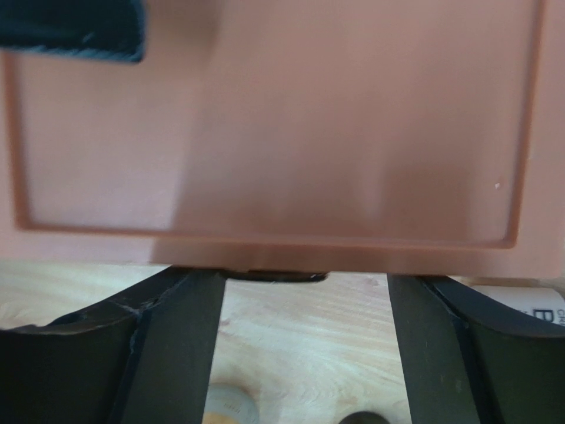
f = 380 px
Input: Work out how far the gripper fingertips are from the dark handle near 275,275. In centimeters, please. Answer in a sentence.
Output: Distance from the claw tips to the dark handle near 275,275 is estimated at 4.2 centimeters.
